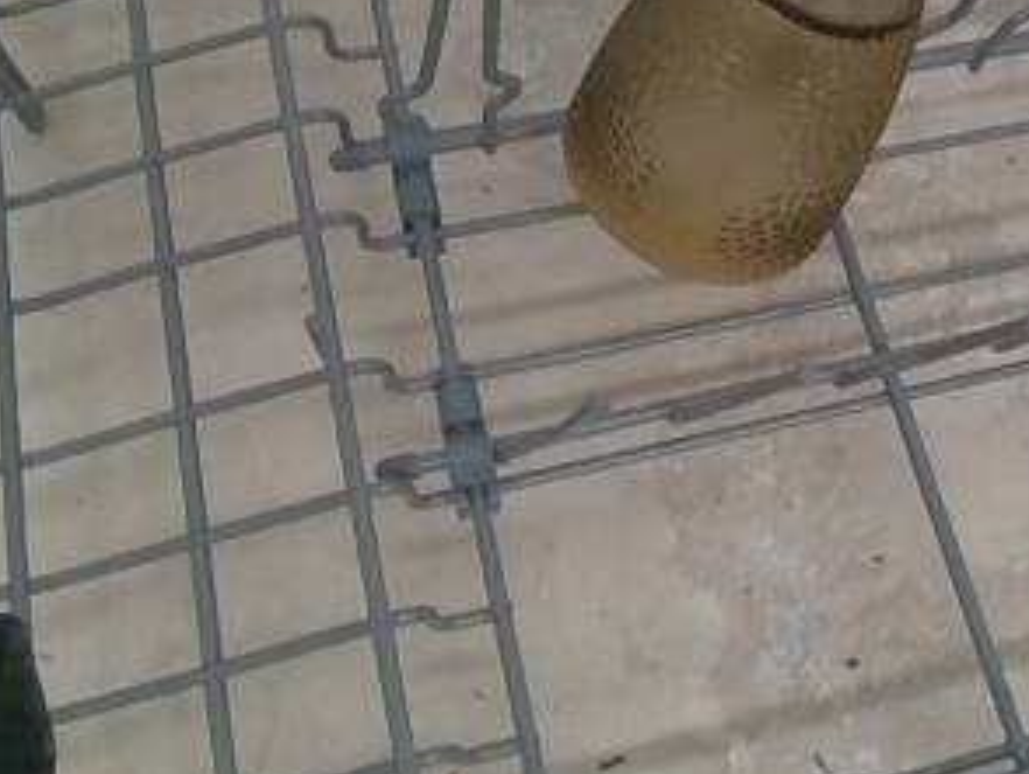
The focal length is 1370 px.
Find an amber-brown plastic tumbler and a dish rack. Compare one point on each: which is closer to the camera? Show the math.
Amber-brown plastic tumbler: pixel (743, 82), depth ~ 29.1 cm
Dish rack: pixel (75, 33), depth ~ 40.6 cm
Depths: 29.1 < 40.6
Closer to the camera: amber-brown plastic tumbler
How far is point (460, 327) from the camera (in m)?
0.378
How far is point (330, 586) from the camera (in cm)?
34.2
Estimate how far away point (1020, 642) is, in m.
0.357
